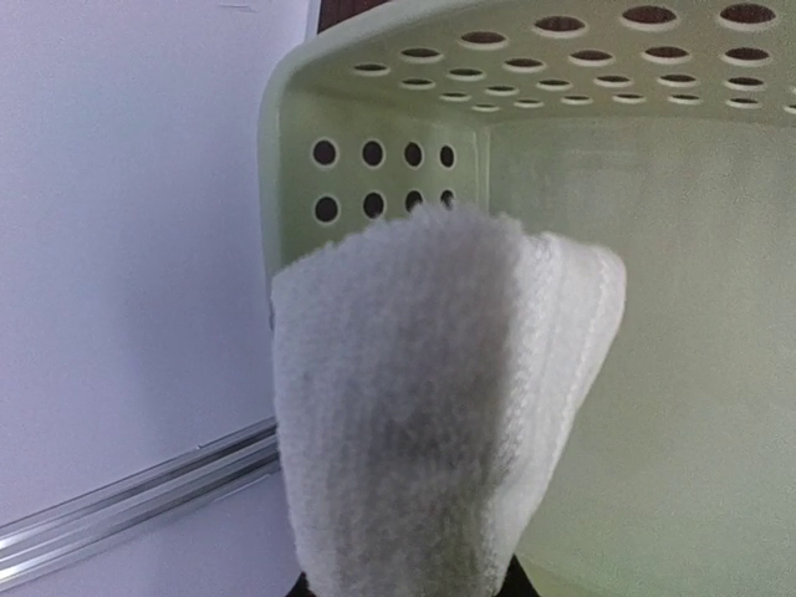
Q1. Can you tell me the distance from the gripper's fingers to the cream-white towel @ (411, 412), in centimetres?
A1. 5.5 cm

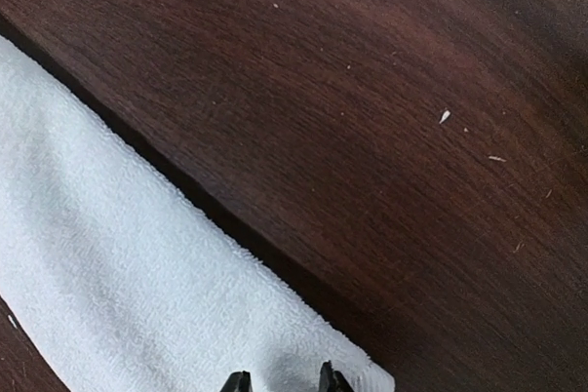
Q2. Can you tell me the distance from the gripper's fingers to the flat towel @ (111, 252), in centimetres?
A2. 8.0 cm

